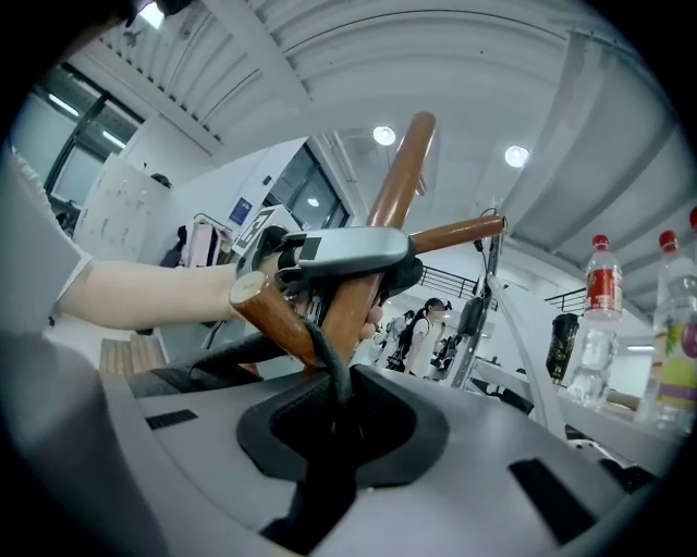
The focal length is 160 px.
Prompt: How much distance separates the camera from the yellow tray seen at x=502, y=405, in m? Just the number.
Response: not in the image

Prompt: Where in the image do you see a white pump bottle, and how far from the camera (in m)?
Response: not in view

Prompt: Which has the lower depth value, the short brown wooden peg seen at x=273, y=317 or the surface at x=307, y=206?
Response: short brown wooden peg seen at x=273, y=317

